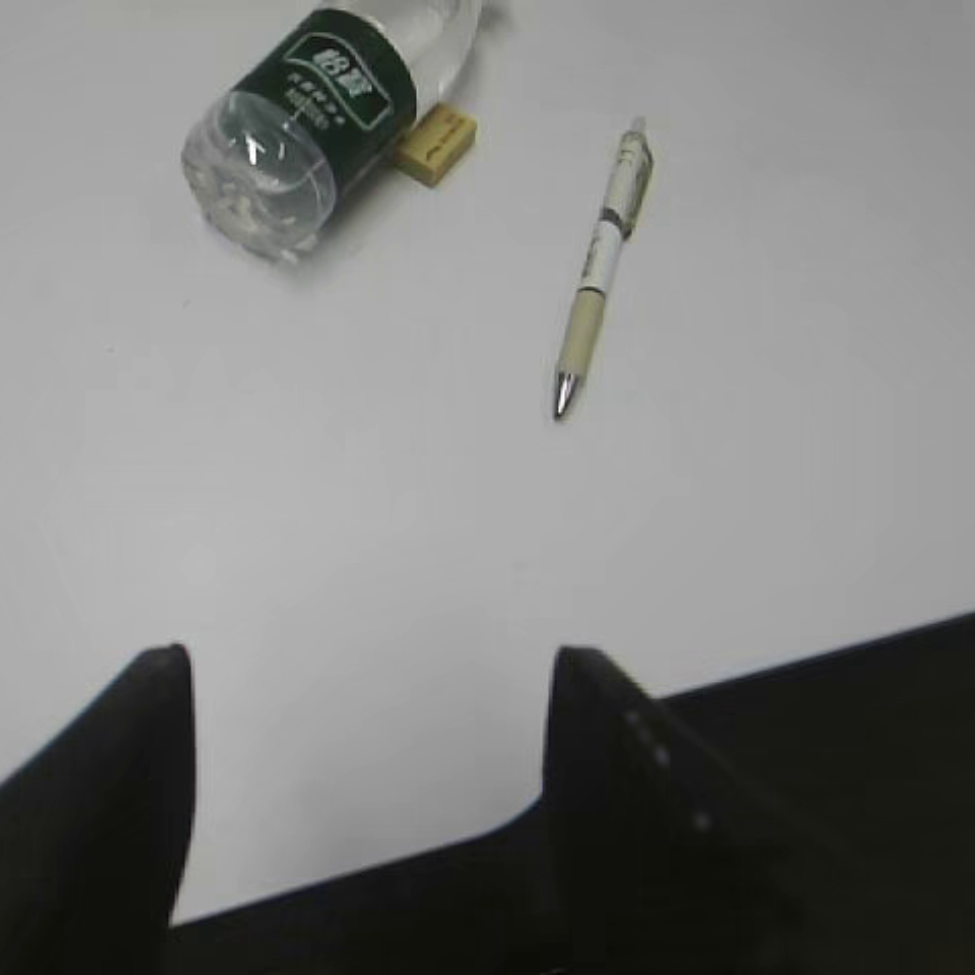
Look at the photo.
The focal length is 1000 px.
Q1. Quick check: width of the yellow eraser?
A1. 2.2 cm

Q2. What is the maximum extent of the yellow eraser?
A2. 3.4 cm

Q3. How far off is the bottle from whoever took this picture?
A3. 36.5 cm

